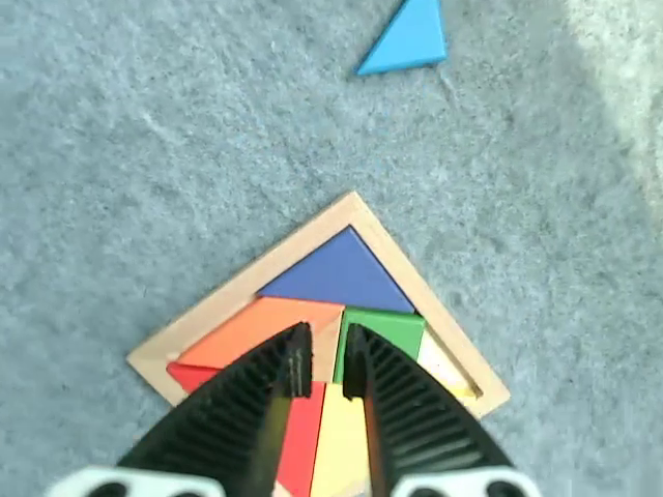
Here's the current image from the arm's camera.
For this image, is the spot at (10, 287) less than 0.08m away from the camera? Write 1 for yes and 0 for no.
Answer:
0
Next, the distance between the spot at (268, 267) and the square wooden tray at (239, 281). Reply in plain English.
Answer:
Just about 0.013m.
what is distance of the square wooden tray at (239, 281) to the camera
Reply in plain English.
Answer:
It's 0.191m away.
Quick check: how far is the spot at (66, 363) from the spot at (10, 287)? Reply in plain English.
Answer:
~0.040m
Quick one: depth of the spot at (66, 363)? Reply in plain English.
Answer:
It's about 0.205m away.
